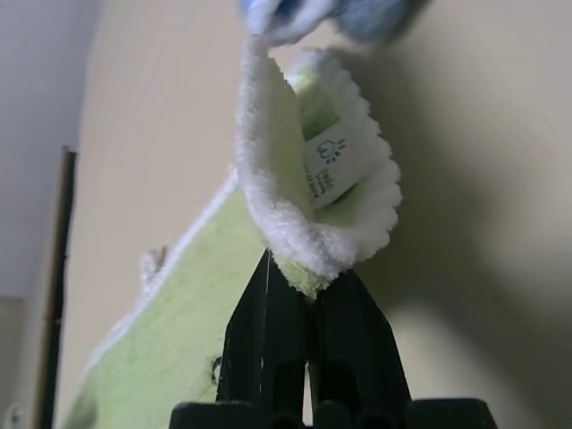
nearer of the spot at pixel 277,268 and the small white sewn-in label at 331,168 = The spot at pixel 277,268
the spot at pixel 230,409 depth estimate = 2.6 inches
more distant: the spot at pixel 327,294 or the spot at pixel 286,154 = The spot at pixel 286,154
the spot at pixel 277,268 distance from the small white sewn-in label at 331,168 = 1.8 inches
